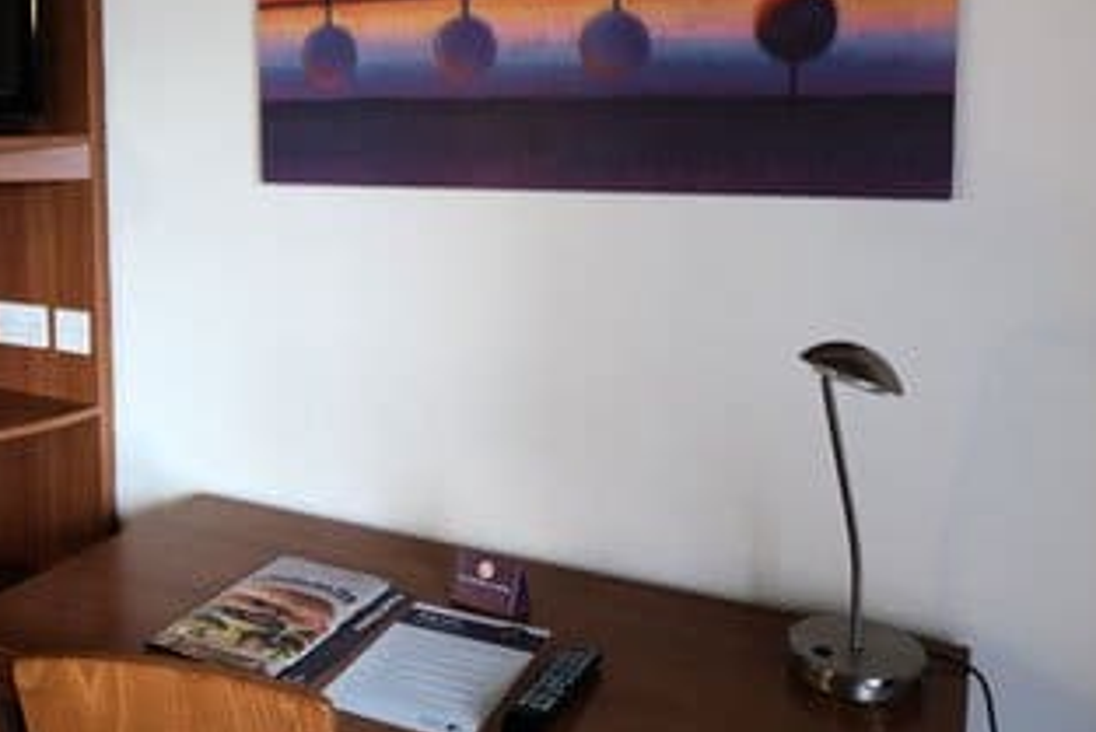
Q1. Give me the direct distance from the white paper at (435, 670) to the spot at (849, 103).
A1. 2.4 ft

Q2. How far from the camera would you say the white paper at (435, 670) is?
A2. 4.1 ft

Q3. Which one is less deep in the scene, the remote control at (548, 698) or the open brochure at (278, 618)?
A3. the remote control

Q4. distance camera the spot at (649, 166)
A4. 4.6 ft

Q5. Which sits further from the lens, the desk lamp at (849, 635) or the spot at (306, 387)?
A5. the spot at (306, 387)

Q6. How far from the camera would you say the spot at (684, 61) is?
A6. 4.5 ft

